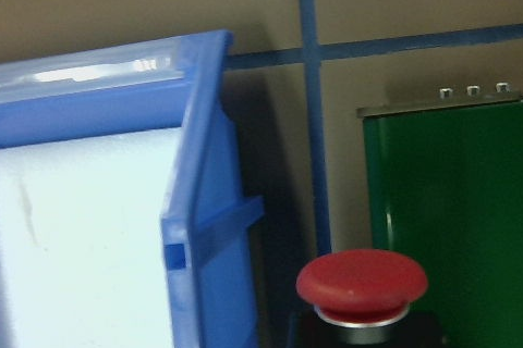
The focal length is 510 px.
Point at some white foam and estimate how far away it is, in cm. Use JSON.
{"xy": [70, 210], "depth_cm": 33.7}
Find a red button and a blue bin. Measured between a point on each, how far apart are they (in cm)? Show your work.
Red button: pixel (357, 286), depth ≈ 14.5 cm
Blue bin: pixel (154, 85), depth ≈ 28.3 cm
Gap in the image plane ≈ 13.2 cm
Depth gap = 28.3 − 14.5 = 13.8 cm
Total distance = √(gap in the image plane² + depth gap²) = √(13.2² + 13.8²) = 19.1 cm
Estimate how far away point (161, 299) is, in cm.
33.6
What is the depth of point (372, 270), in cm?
15.5
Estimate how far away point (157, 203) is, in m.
0.330
